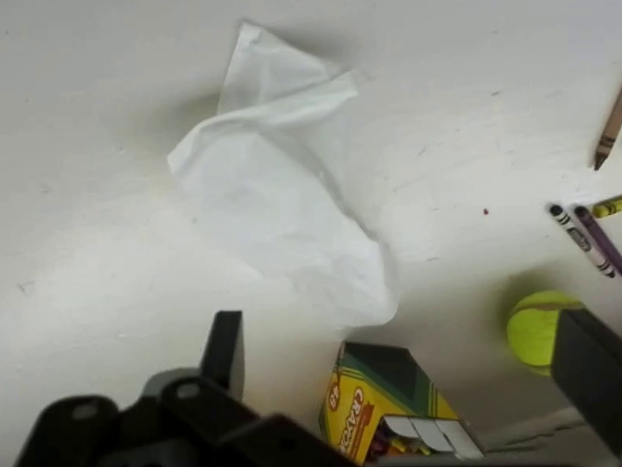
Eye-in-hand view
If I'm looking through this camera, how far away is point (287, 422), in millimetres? 97 millimetres
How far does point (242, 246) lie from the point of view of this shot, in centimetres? 36.0 centimetres
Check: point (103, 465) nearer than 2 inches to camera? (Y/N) N
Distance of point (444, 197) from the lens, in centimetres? 41.1 centimetres
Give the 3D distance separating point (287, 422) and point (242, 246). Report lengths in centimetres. 26.7 centimetres
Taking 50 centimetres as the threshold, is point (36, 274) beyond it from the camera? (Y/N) N
